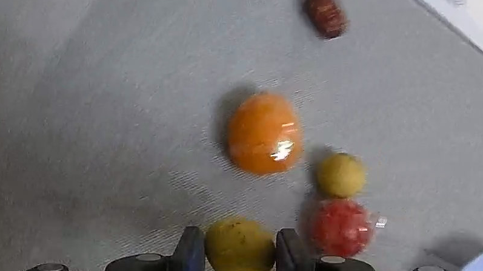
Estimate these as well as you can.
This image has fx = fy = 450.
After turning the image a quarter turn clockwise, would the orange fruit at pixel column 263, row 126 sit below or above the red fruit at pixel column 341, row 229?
Above

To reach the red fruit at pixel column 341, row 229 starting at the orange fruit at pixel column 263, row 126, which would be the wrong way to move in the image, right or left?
Left

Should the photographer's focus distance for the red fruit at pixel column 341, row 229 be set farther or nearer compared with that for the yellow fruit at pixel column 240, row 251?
Farther

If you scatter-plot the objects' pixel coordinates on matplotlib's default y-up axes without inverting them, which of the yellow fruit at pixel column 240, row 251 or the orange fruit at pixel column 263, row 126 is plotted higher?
The yellow fruit

